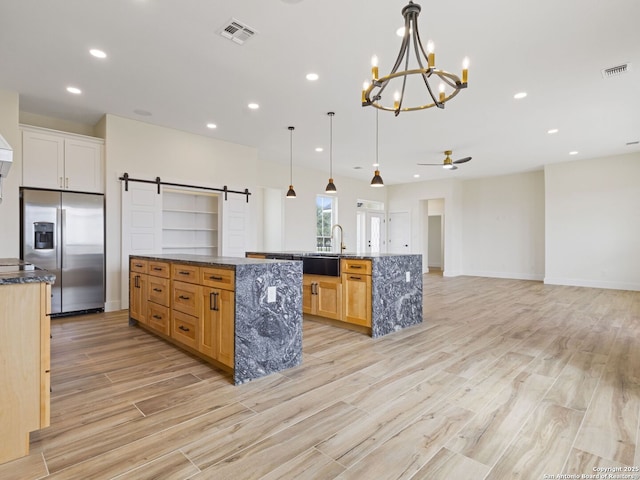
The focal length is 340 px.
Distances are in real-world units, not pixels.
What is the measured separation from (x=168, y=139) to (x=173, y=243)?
198 cm

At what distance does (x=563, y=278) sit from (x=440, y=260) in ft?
17.5

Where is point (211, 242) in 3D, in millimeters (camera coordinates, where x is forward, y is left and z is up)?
(7090, 2289, -53)

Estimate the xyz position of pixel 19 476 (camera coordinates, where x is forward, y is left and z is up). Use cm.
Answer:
(157, 141, -111)

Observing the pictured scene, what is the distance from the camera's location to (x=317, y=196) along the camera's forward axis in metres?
9.62

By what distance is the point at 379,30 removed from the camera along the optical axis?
312 centimetres

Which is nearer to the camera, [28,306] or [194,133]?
[28,306]

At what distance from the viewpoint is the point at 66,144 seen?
501cm

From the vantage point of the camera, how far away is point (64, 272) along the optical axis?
487 cm

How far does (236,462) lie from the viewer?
168 centimetres

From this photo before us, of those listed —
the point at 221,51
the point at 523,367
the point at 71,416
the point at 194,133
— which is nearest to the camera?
the point at 71,416

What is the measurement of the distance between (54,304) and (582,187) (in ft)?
35.4

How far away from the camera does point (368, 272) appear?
386cm

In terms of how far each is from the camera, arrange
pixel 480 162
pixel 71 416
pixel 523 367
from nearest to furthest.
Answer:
pixel 71 416
pixel 523 367
pixel 480 162

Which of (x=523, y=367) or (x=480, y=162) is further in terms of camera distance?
(x=480, y=162)

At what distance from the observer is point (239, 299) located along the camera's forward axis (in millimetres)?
2574

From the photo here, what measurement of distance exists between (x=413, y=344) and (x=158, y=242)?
4.47 metres

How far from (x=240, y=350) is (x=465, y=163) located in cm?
778

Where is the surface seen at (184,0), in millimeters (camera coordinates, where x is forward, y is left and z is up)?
(2764, 1114, 1970)

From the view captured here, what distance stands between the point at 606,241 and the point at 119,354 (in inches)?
382

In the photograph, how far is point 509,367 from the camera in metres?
2.94

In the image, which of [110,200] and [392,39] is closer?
[392,39]

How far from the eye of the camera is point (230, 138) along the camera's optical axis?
6.55m
